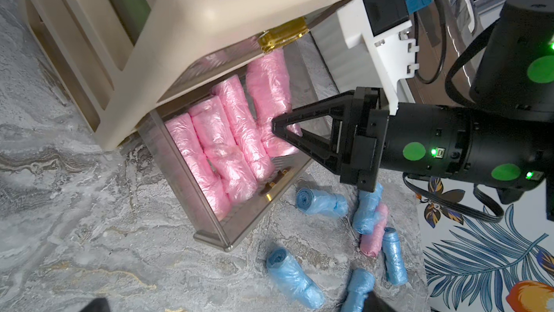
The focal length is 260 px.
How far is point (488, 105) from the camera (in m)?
0.186
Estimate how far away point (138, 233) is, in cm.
31.0
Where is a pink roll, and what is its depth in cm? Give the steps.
Location: (180, 126)
Edges: (175, 117), (225, 216)
Span in the image = sqrt((225 - 175)**2 + (216 - 117)**2) = 111 px
Physical span ~ 9.8 cm
Depth = focal length * physical span / span in the image = 260 * 9.8 / 111 = 23.0 cm
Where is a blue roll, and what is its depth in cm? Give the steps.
Location: (295, 283)
Edges: (271, 254), (315, 308)
Span in the image = sqrt((315 - 271)**2 + (308 - 254)**2) = 70 px
Physical span ~ 10.4 cm
Depth = focal length * physical span / span in the image = 260 * 10.4 / 70 = 38.6 cm
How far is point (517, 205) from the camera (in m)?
0.618
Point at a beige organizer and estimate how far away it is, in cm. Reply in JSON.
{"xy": [94, 2], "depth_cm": 15.2}
